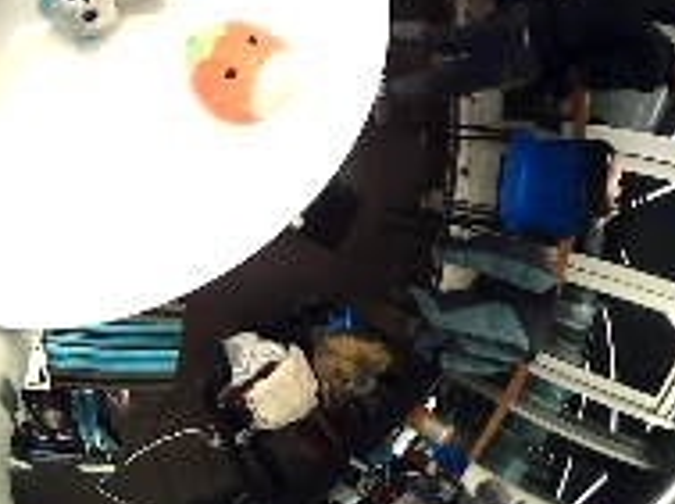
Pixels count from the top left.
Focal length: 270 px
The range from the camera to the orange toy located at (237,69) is 221 mm.
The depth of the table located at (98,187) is 232 mm.
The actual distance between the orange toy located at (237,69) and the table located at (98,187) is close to 213 mm.
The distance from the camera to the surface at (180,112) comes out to 271 mm.
